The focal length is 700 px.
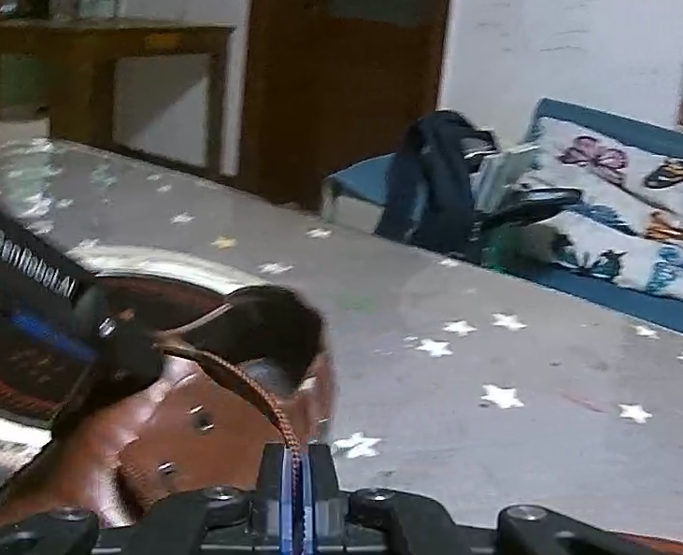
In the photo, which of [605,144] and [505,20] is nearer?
[605,144]

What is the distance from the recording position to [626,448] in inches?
16.22

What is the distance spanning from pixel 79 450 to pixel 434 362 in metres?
0.292

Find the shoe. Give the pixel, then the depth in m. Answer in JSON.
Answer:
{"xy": [219, 403], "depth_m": 0.270}

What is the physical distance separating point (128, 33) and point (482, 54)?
47.13 inches

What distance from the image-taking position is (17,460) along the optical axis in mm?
332

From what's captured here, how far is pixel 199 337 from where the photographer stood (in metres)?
0.346

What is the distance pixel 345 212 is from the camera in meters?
1.543

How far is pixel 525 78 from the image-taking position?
2.079 meters

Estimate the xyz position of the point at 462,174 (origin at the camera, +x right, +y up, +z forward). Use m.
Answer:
(0.249, 0.211, 1.394)

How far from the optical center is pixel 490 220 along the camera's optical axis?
141.4 cm

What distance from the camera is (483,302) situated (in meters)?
0.603

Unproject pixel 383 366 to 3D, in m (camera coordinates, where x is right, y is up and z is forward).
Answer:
(0.029, -0.062, 0.478)

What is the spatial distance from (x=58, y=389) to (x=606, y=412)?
1.200 ft

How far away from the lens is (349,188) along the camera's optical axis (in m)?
1.510

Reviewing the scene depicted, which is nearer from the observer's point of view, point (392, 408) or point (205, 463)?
point (205, 463)

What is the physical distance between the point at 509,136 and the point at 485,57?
0.269m

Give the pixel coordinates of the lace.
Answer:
(270, 400)
